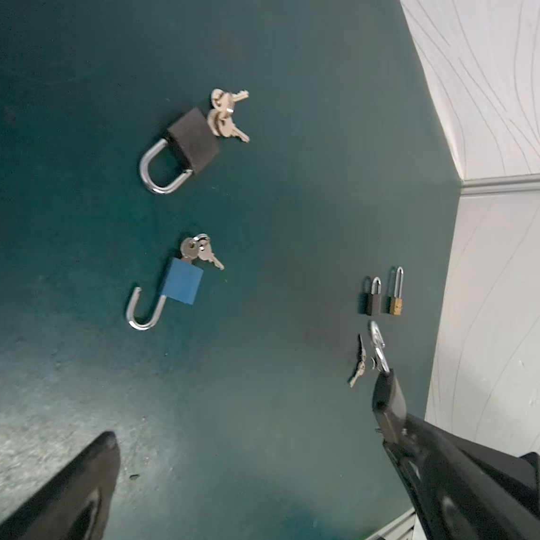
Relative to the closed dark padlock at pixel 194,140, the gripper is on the right.
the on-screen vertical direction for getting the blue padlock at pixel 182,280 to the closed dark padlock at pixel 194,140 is up
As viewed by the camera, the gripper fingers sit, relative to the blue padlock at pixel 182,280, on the right.
